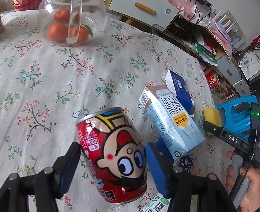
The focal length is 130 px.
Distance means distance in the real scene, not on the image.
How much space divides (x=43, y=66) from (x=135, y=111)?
0.564 feet

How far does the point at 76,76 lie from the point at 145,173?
16.6 cm

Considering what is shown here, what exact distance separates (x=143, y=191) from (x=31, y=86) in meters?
0.20

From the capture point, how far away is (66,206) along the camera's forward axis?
0.11 meters

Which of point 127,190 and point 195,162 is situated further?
point 195,162

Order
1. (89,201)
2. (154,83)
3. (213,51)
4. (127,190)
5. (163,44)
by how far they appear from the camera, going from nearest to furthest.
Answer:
(127,190) → (89,201) → (154,83) → (163,44) → (213,51)

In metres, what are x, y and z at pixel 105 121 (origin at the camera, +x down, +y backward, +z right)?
(0.012, -0.100, -0.019)

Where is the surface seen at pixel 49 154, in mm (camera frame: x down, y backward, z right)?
(59, -126, -98)

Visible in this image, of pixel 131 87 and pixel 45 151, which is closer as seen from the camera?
pixel 45 151

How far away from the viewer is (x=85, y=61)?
0.20 meters

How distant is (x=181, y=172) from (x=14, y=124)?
0.19 metres

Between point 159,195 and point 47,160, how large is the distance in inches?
6.03

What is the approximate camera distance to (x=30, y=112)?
0.13m

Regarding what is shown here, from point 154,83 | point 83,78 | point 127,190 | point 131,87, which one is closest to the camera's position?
point 127,190

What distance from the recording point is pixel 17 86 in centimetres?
13.4

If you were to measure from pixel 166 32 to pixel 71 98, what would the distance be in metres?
0.77

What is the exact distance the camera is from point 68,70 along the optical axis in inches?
7.18

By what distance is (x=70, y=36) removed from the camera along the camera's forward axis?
0.15 meters

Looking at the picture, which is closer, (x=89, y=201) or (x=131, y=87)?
(x=89, y=201)

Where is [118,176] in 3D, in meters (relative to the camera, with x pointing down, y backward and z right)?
(0.054, -0.087, -0.008)

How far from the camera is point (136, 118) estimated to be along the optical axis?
208 millimetres

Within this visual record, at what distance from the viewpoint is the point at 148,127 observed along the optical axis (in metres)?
0.21

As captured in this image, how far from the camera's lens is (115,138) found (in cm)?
9.6
